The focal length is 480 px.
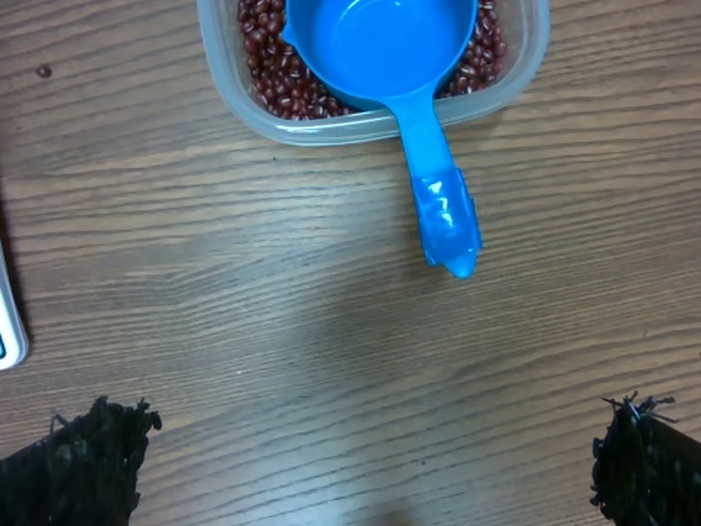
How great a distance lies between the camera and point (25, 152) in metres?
0.290

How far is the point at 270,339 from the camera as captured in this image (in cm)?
29.9

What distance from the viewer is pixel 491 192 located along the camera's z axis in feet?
0.957

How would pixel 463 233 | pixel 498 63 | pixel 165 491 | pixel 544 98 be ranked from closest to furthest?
pixel 463 233 → pixel 498 63 → pixel 544 98 → pixel 165 491

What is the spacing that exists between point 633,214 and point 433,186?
0.553 ft

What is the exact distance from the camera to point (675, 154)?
0.290 m

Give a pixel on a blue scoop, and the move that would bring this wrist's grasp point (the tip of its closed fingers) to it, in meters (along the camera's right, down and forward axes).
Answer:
(380, 43), offset (0.011, -0.152, 0.158)

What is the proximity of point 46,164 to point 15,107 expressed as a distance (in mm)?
37

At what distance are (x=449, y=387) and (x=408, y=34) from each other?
8.34 inches

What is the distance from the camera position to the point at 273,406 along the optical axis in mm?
303

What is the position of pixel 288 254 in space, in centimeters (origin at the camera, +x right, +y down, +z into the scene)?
(-3.7, -0.5, 29.5)

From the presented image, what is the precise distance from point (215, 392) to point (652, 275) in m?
0.290

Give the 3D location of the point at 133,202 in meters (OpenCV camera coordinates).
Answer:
(-0.130, -0.036, 0.292)

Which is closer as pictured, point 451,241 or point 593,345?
point 451,241

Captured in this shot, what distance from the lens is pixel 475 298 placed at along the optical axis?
0.297m

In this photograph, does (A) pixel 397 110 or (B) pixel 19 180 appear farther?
(B) pixel 19 180

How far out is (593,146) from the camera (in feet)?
0.950

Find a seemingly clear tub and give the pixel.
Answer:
[532, 43]

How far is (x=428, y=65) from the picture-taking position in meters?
0.229
